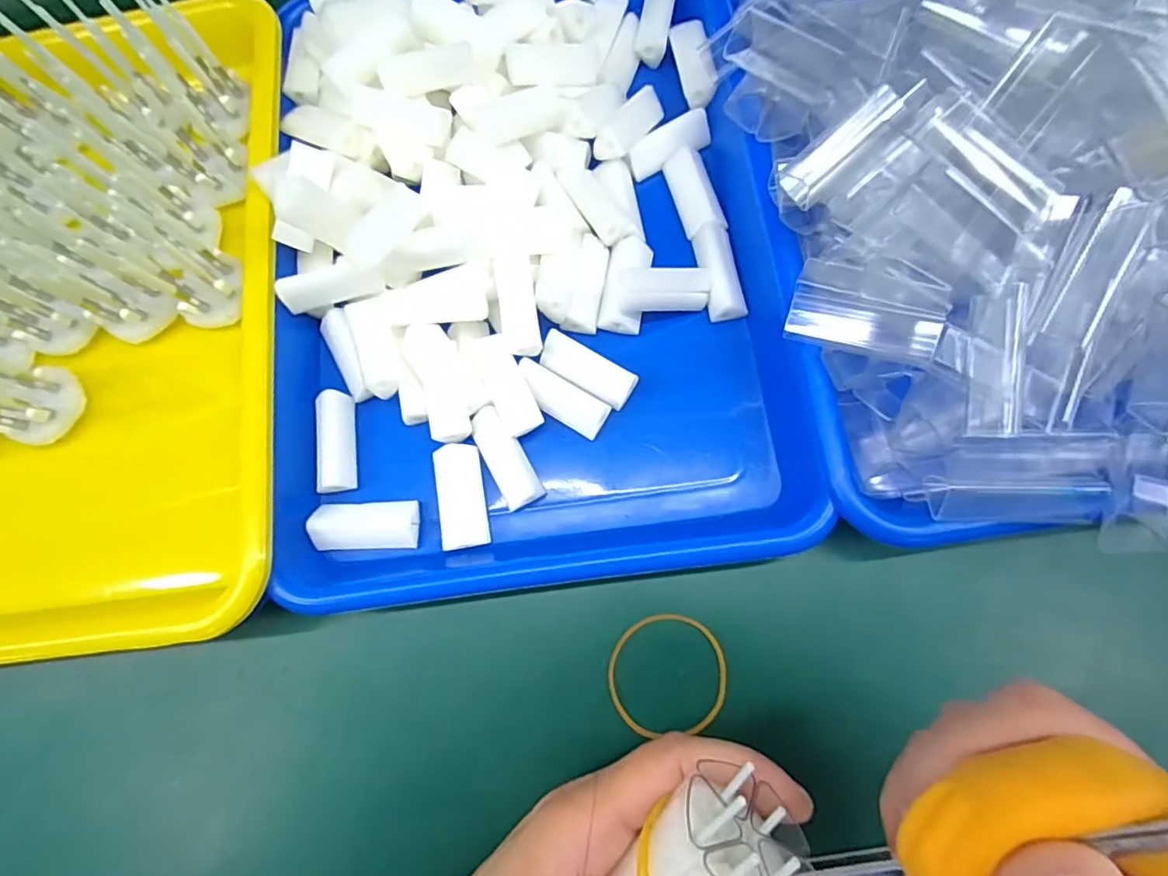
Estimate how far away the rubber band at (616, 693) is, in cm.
24.0
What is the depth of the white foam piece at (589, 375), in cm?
26.2
